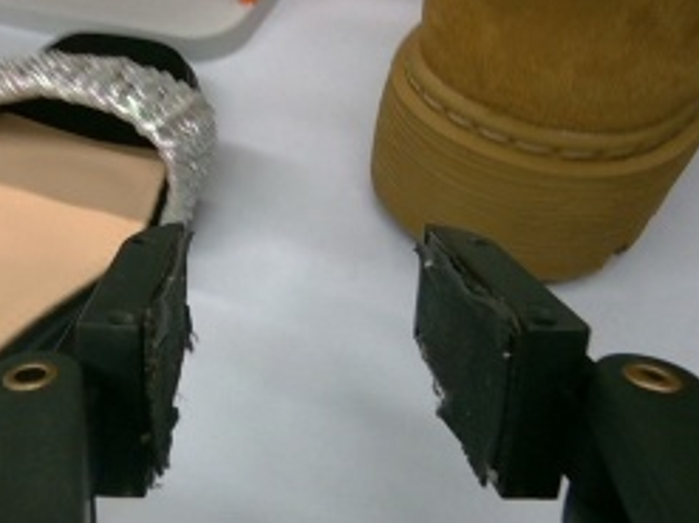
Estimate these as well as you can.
In this image, the depth of the spot at pixel 329,1 is roughly 27.9 centimetres.
As the crow flies, the spot at pixel 369,193 to the spot at pixel 329,1 is 12.0 centimetres.
The distance from the camera to the spot at pixel 191,487 is 15.1 centimetres.
The depth gap between the spot at pixel 21,275 and the farther spot at pixel 216,108 is 7.7 centimetres.
Relative to the camera, the spot at pixel 683,43 sits at a depth of 14.3 centimetres.
